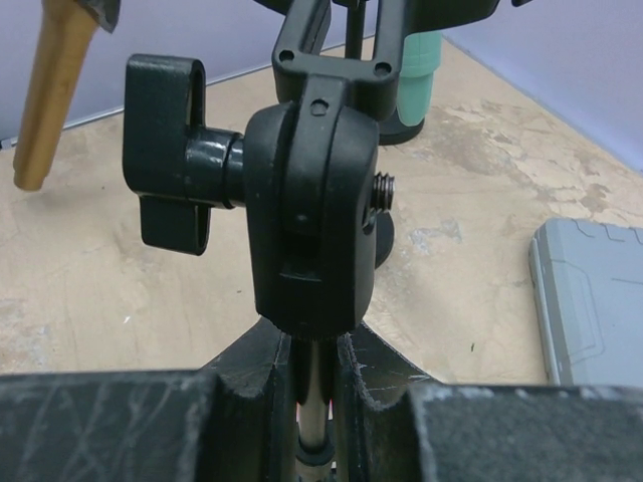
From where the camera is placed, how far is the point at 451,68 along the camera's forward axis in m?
0.62

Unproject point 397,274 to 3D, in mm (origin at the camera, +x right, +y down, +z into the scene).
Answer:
(71, 31, 408)

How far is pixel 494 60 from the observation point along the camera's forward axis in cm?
64.2

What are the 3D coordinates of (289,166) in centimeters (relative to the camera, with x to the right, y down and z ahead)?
(-0.5, -1.3, 7.5)

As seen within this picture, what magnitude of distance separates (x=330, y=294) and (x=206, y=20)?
603mm

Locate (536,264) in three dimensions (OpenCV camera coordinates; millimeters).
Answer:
(192, 21, 390)

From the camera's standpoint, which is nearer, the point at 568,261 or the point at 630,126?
the point at 568,261

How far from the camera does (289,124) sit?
0.08 meters

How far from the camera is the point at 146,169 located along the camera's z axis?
0.09 metres

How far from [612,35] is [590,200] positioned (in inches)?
7.80

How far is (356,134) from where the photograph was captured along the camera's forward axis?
0.250ft

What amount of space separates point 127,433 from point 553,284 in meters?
0.39

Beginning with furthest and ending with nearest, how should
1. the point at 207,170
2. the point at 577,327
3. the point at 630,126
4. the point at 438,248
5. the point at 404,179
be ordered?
1. the point at 630,126
2. the point at 404,179
3. the point at 438,248
4. the point at 577,327
5. the point at 207,170

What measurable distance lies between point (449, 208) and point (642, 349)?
209 millimetres

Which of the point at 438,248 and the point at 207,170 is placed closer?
the point at 207,170

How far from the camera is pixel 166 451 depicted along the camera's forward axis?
0.104 ft

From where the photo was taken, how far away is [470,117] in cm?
55.5

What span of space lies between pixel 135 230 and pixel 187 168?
14.72 inches

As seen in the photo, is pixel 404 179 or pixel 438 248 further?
pixel 404 179

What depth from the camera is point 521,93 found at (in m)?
0.59

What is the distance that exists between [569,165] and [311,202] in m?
0.53

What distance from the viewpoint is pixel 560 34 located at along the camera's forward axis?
553mm

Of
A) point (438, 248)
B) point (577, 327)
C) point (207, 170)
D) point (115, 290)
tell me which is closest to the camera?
point (207, 170)
